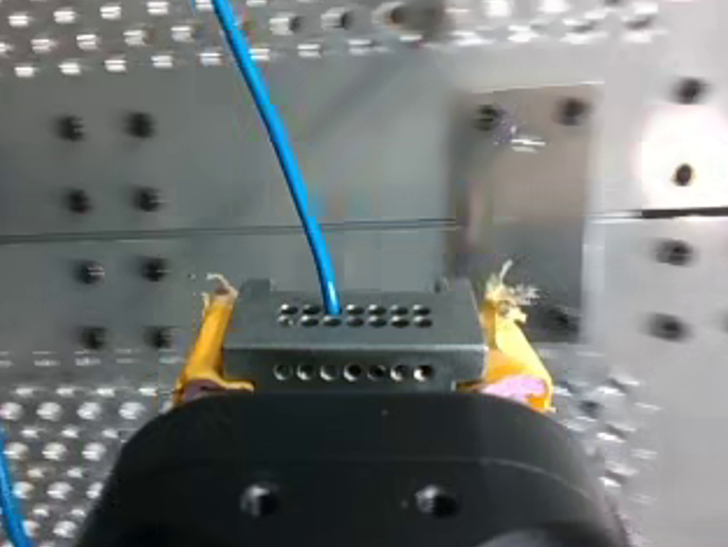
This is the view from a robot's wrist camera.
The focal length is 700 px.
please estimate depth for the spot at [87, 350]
Looks like 31.5cm.
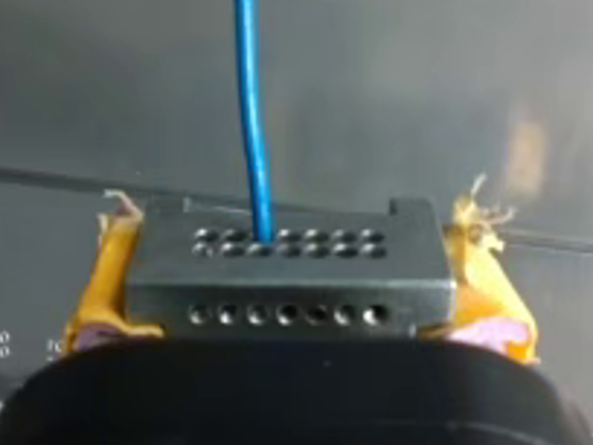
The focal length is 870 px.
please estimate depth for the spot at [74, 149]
Looks like 26.6cm.
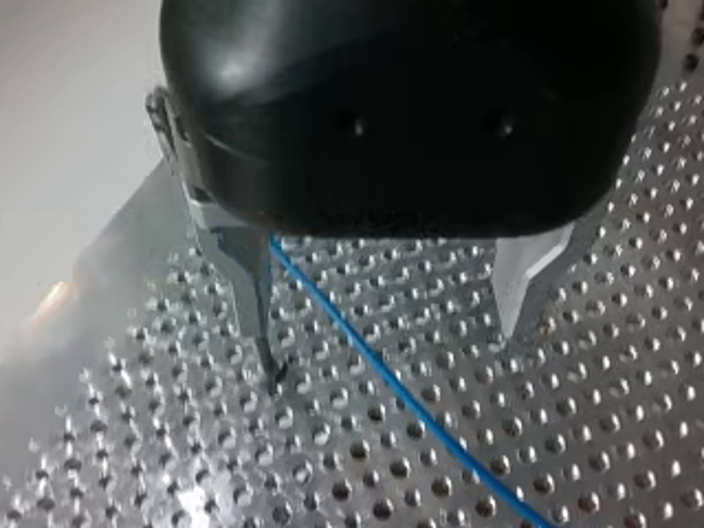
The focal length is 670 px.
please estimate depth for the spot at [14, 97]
Looks like 47.8cm.
